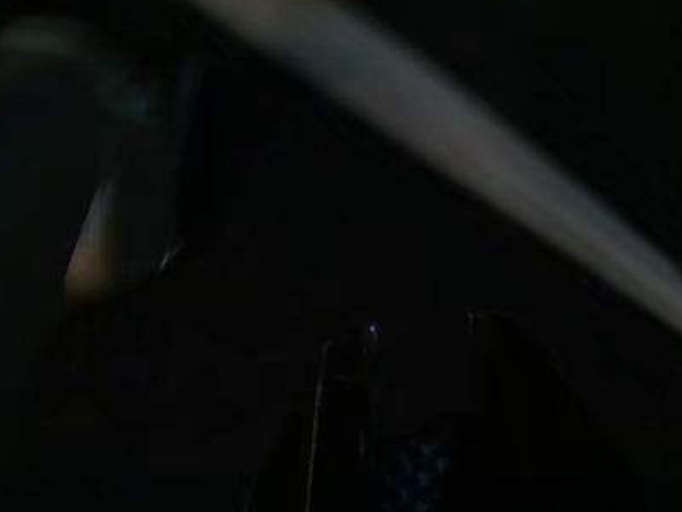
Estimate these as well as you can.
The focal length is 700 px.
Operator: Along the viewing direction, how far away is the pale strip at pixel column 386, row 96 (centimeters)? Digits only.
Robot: 56.1
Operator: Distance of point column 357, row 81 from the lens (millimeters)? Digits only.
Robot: 559
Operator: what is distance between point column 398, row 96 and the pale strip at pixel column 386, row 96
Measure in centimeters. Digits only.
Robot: 1.0
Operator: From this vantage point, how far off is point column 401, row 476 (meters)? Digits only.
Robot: 0.078
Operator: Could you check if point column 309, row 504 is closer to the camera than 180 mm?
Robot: Yes.
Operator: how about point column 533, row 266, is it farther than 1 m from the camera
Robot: No.
